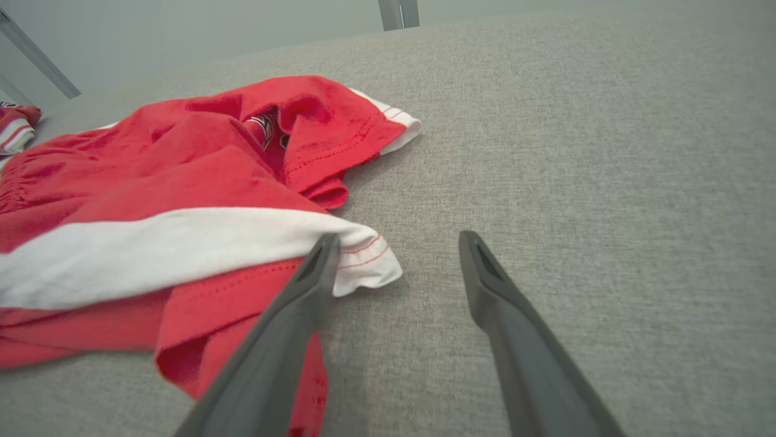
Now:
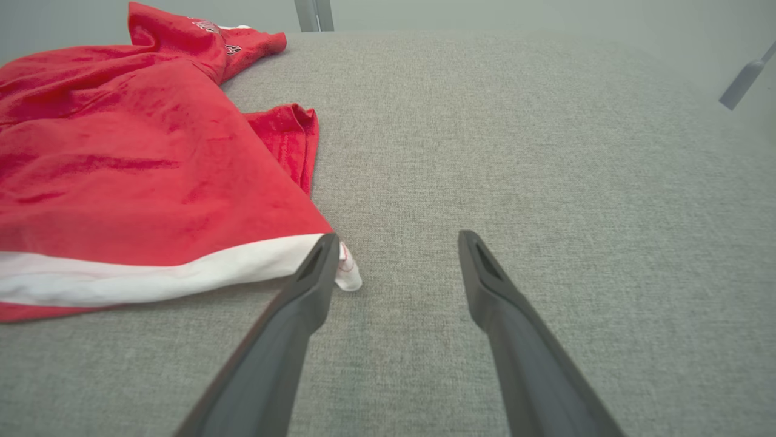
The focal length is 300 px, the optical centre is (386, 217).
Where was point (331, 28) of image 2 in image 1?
[416, 23]
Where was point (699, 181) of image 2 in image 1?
out of view
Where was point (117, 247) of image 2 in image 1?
hidden
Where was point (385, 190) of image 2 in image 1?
[642, 297]
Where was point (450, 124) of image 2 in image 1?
[700, 161]
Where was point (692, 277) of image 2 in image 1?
out of view
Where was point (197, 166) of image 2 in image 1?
hidden
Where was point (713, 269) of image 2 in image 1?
out of view
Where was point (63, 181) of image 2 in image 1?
hidden
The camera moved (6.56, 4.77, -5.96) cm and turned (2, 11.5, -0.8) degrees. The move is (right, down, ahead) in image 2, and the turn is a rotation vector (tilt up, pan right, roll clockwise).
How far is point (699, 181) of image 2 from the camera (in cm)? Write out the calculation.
Same point in image 1: out of view, so can't triangulate
Estimated depth ≈ 17.8 cm
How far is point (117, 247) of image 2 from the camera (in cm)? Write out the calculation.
Same point in image 1: hidden, so can't triangulate
Estimated depth ≈ 15.0 cm
